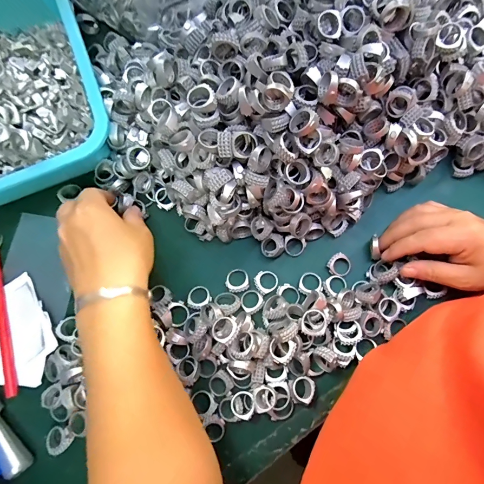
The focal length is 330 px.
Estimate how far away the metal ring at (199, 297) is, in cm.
33.6
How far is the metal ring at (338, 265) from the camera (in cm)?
34.1
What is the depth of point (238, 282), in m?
0.336
